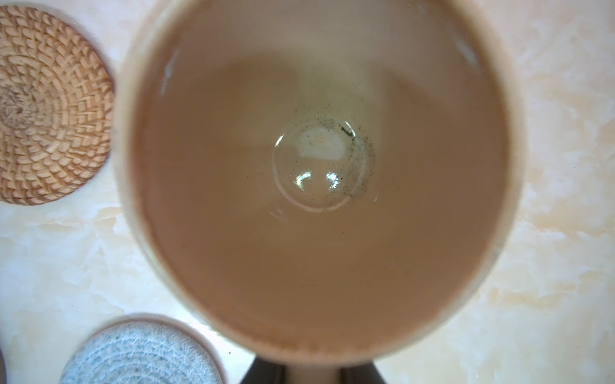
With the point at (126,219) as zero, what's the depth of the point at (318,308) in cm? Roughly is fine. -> -7
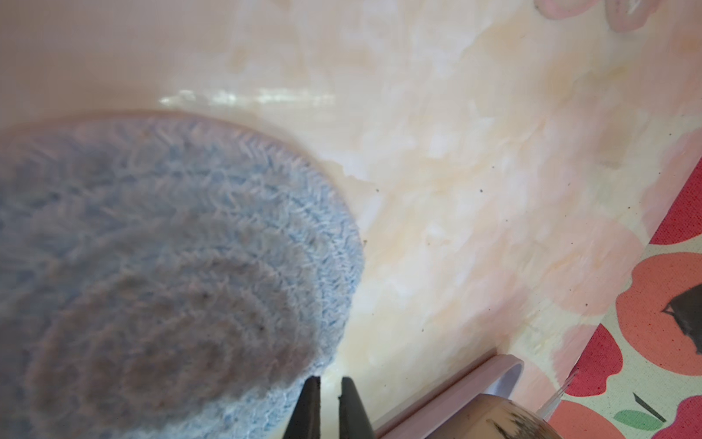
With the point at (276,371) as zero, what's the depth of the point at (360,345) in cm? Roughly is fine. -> 3
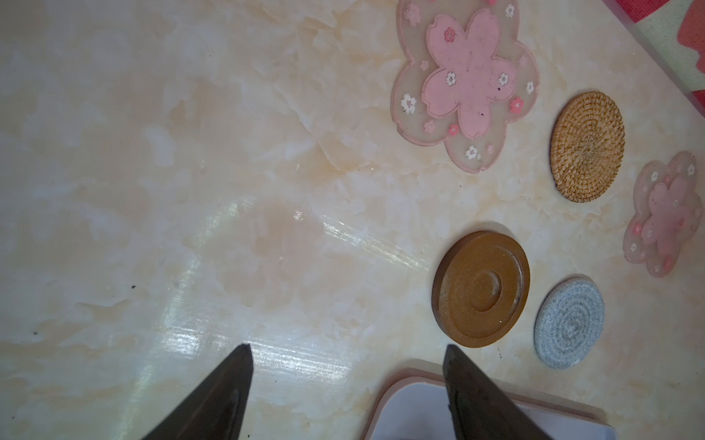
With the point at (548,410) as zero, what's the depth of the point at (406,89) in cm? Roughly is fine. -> -10
